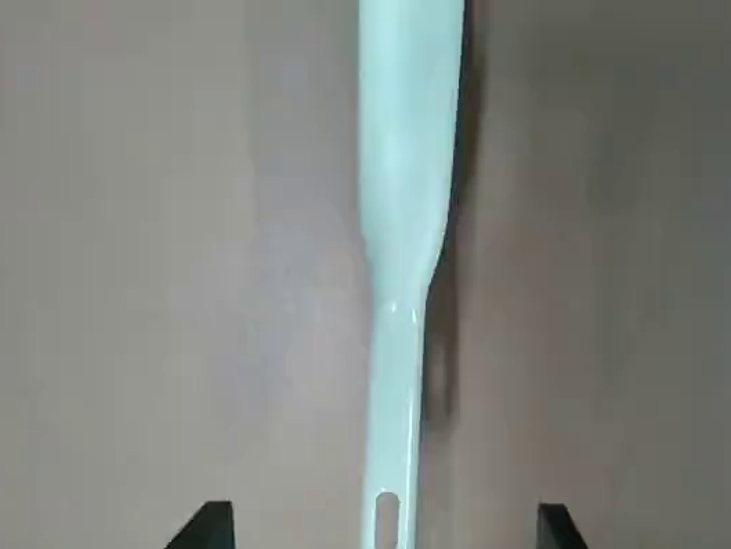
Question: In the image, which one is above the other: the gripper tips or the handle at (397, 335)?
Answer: the handle at (397, 335)

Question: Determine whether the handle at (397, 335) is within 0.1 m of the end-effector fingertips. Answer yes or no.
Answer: yes

